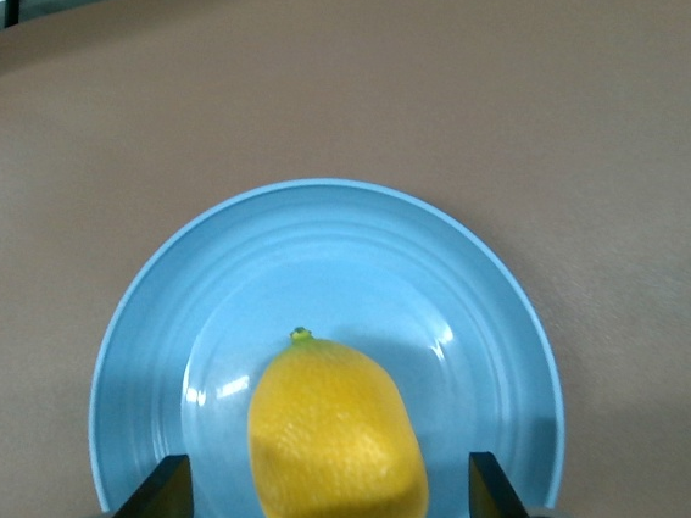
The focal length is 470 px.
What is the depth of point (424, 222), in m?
0.200
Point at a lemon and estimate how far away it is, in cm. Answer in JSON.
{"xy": [339, 474], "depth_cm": 15.1}
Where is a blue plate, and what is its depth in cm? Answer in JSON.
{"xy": [352, 261], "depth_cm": 21.5}
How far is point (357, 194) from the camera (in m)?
0.203
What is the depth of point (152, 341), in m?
0.215
